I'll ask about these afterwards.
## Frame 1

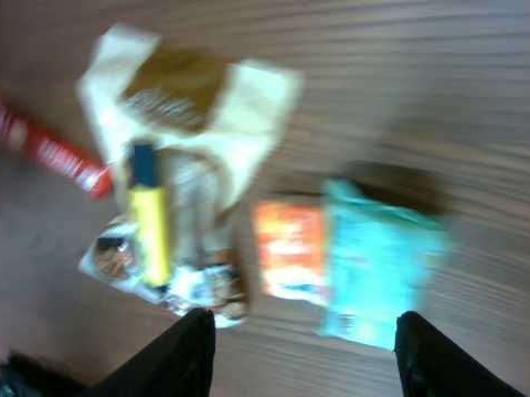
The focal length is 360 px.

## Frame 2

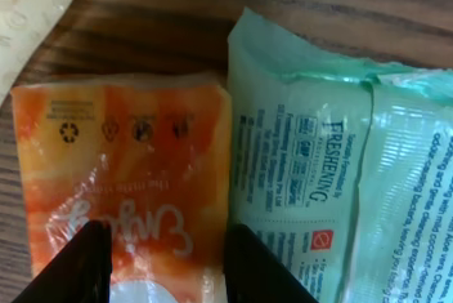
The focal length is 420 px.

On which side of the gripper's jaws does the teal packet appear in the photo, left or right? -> Right
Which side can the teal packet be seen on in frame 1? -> Right
